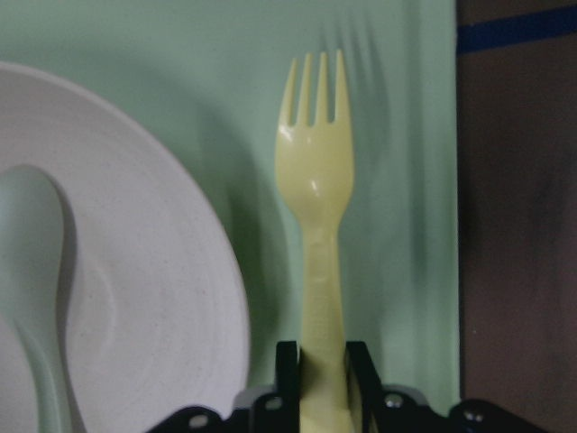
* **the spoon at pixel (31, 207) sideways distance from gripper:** 5 inches to the left.
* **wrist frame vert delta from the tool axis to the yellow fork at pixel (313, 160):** 3 inches up.
